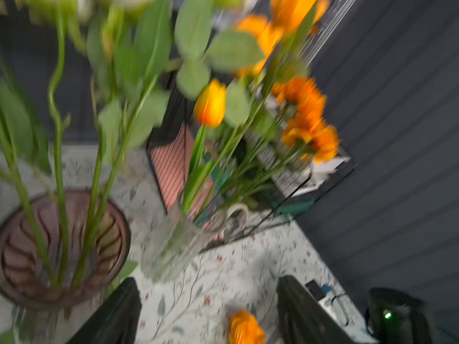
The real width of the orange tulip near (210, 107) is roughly 3.2 centimetres.
